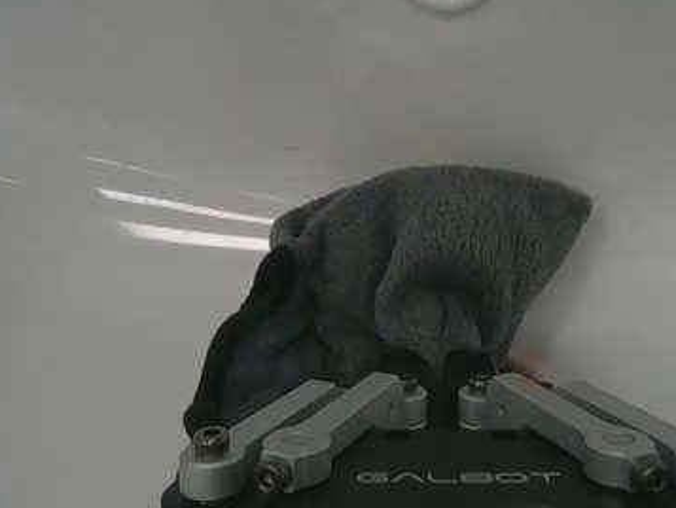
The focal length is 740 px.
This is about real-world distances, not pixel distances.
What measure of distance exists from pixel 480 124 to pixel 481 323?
2.84 inches

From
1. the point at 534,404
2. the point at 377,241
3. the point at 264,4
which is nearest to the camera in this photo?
the point at 534,404

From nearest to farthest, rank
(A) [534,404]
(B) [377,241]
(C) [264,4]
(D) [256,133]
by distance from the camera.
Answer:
(A) [534,404], (B) [377,241], (C) [264,4], (D) [256,133]

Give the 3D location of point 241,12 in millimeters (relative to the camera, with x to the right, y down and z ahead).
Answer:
(-30, -74, 223)

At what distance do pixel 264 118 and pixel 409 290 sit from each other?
3.68 inches

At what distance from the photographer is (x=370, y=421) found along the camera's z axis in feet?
0.467

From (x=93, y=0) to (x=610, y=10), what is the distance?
158mm

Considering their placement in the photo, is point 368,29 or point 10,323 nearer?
point 368,29

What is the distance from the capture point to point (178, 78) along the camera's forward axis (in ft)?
0.801

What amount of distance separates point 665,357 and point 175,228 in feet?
0.564

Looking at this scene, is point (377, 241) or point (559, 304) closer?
point (377, 241)

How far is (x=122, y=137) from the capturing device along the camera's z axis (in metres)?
0.263

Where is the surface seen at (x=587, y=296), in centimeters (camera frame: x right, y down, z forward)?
(7.9, 1.4, 23.1)

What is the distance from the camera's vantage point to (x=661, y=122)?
0.209 m

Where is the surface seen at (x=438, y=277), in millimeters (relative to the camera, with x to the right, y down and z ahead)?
(25, 6, 183)

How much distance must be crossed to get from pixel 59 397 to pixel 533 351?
161 mm

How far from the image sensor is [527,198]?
20.6cm

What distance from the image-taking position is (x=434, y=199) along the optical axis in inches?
7.54

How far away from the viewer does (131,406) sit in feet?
0.845

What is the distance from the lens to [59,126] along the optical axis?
26.4 cm

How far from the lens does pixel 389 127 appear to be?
0.237 metres

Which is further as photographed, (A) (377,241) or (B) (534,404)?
(A) (377,241)

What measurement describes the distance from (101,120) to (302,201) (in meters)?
0.075
